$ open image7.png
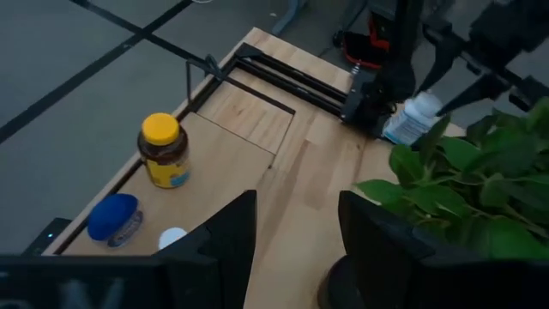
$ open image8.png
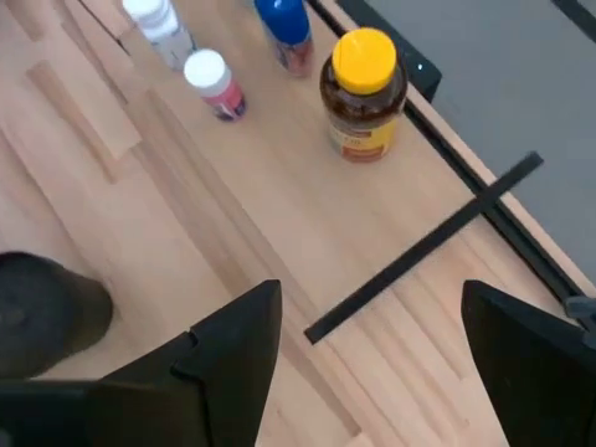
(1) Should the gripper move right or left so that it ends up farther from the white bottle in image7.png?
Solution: Left.
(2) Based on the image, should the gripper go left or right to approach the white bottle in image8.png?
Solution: Left.
